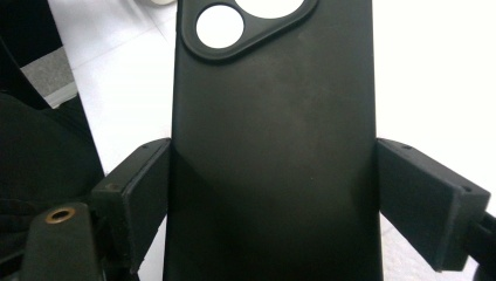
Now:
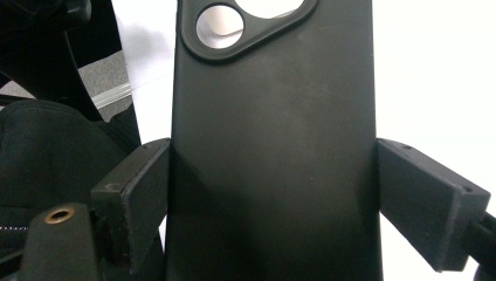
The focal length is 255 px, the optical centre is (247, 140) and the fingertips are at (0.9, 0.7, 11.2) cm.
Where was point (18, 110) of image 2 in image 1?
out of view
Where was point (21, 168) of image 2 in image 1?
out of view
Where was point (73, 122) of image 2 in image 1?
[15, 108]
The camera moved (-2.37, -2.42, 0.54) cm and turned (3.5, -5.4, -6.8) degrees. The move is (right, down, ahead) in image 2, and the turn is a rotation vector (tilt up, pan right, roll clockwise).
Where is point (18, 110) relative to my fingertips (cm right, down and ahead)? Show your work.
Same point in image 1: out of view, so can't triangulate
Depth by eye: about 23.1 cm
Right of the camera: about -21.0 cm
Down from the camera: about -2.7 cm
From the fingertips = (right, down, depth) - fingertips = (-21.0, -2.7, 23.1) - (0.9, 0.7, 11.2) = (-21.9, -3.4, 11.9) cm
Between the fingers? no
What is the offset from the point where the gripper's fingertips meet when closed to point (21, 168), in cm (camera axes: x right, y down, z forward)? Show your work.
Same point in image 1: out of view, so can't triangulate
Depth by eye: about 19.1 cm
Right of the camera: about -17.1 cm
Down from the camera: about 2.1 cm
From the fingertips = (right, down, depth) - fingertips = (-17.1, 2.1, 19.1) - (0.9, 0.7, 11.2) = (-18.0, 1.4, 7.9) cm
Between the fingers? no
